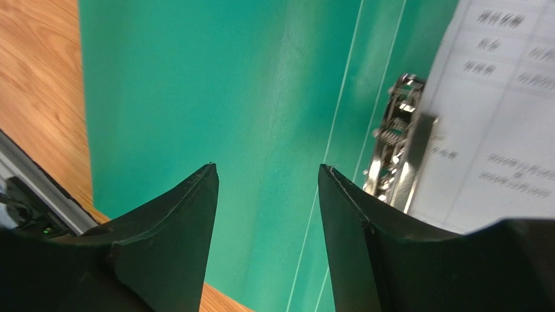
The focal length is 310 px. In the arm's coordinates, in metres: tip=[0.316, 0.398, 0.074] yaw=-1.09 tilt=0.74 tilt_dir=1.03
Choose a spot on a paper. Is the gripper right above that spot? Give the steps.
Paper: at (503, 96)
Where the gripper would land: (305, 141)
Gap right in the image ~ 0.098 m
Gap up in the image ~ 0.035 m
Image right, in the arm's axes = (cos(yaw), sin(yaw)) = (cos(-1.09), sin(-1.09)) = (0.462, -0.887)
Image up, in the arm's axes = (-sin(yaw), cos(yaw)) = (0.887, 0.462)
Move = gap right * image right + gap up * image up = 0.098 * (0.462, -0.887) + 0.035 * (0.887, 0.462) = (0.076, -0.071) m
New position = tip + move = (0.316, 0.398) + (0.076, -0.071) = (0.392, 0.327) m
Length of the move = sqrt(0.076**2 + (-0.071)**2) = 0.104 m
Lined up (within 0.02 m)? 0.104 >= 0.02, so no
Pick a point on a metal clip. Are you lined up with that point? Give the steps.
Metal clip: at (401, 135)
Where the gripper would land: (305, 141)
Gap right in the image ~ 0.056 m
Gap up in the image ~ 0.012 m
Image right, in the arm's axes = (cos(yaw), sin(yaw)) = (cos(-1.09), sin(-1.09)) = (0.462, -0.887)
Image up, in the arm's axes = (-sin(yaw), cos(yaw)) = (0.887, 0.462)
Move = gap right * image right + gap up * image up = 0.056 * (0.462, -0.887) + 0.012 * (0.887, 0.462) = (0.037, -0.044) m
New position = tip + move = (0.316, 0.398) + (0.037, -0.044) = (0.353, 0.354) m
Length of the move = sqrt(0.037**2 + (-0.044)**2) = 0.057 m
Lined up (within 0.02 m)? 0.057 >= 0.02, so no
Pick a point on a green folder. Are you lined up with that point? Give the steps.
Green folder: at (246, 55)
Where the gripper would land: (305, 141)
Gap right in the image ~ -0.040 m
Gap up in the image ~ 0.053 m
Image right, in the arm's axes = (cos(yaw), sin(yaw)) = (cos(-1.09), sin(-1.09)) = (0.462, -0.887)
Image up, in the arm's axes = (-sin(yaw), cos(yaw)) = (0.887, 0.462)
Move = gap right * image right + gap up * image up = -0.040 * (0.462, -0.887) + 0.053 * (0.887, 0.462) = (0.029, 0.060) m
New position = tip + move = (0.316, 0.398) + (0.029, 0.060) = (0.345, 0.458) m
Length of the move = sqrt(0.029**2 + 0.060**2) = 0.067 m
Lined up (within 0.02 m)? 0.067 >= 0.02, so no
